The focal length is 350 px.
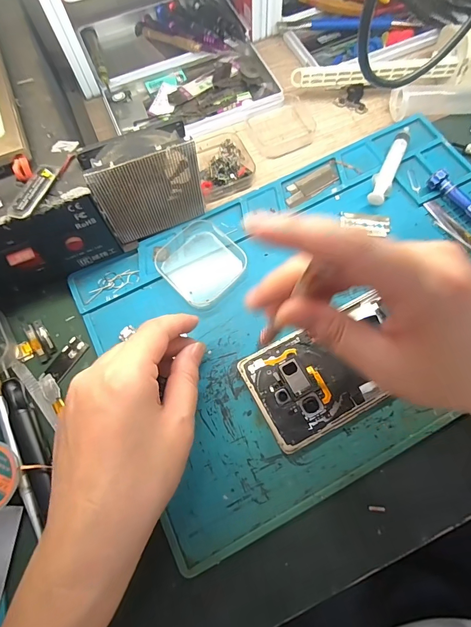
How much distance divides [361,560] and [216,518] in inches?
3.82

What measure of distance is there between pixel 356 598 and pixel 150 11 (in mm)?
723

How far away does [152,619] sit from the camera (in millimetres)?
220

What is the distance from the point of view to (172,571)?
0.744 feet

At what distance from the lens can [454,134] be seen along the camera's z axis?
0.353 metres

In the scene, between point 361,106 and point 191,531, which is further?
point 361,106

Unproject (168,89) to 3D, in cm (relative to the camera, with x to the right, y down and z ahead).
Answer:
(-7.3, -24.3, 37.7)

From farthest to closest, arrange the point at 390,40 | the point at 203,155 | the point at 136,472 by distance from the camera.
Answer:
the point at 390,40 > the point at 203,155 > the point at 136,472

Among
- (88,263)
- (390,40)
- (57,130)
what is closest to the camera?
(57,130)

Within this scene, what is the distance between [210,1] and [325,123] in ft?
0.730

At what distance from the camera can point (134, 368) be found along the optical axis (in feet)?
0.596

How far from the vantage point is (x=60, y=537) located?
6.32 inches

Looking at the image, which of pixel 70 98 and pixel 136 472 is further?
pixel 70 98

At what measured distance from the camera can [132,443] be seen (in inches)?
6.66

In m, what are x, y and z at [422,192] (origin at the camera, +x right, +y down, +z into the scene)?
(0.173, -0.113, 0.321)

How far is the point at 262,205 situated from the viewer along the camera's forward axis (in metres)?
0.321

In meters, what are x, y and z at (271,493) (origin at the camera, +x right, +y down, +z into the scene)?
(0.025, 0.124, 0.240)

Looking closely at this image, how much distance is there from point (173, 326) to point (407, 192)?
0.827 feet

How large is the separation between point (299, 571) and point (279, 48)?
0.512 metres

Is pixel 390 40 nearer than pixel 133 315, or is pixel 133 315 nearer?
pixel 133 315

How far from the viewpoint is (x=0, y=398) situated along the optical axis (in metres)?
0.265

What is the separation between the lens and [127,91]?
0.384m

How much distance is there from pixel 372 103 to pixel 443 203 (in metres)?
0.142
